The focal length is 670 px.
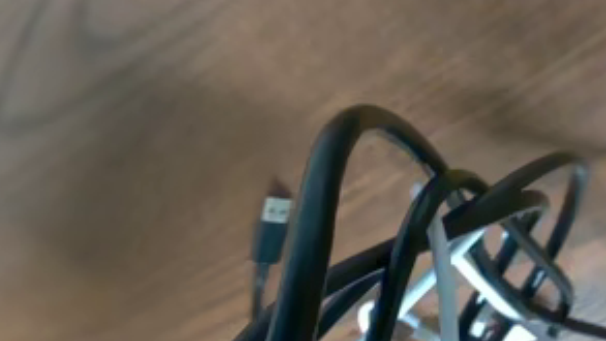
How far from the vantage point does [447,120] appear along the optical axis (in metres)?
0.294

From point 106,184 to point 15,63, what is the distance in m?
0.106

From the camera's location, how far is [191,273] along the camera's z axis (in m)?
0.356

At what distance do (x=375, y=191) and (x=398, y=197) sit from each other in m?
0.011

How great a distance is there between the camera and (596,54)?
0.269m

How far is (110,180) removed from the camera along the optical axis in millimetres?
379

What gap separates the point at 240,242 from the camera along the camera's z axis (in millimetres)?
341

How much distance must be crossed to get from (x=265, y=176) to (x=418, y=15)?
10.3 cm

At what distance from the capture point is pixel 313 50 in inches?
12.65

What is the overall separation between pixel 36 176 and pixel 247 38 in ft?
0.555

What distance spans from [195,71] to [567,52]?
0.577 feet

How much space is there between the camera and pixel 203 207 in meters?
0.351

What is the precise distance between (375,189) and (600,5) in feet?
0.371

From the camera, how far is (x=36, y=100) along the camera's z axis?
0.405m

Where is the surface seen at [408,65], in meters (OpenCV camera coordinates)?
(0.045, -0.045, 0.301)

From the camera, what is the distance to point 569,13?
0.273m

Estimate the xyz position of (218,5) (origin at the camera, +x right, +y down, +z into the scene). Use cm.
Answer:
(-4.4, -8.3, 34.4)

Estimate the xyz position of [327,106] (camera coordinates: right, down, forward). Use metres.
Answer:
(0.011, -0.029, 0.318)
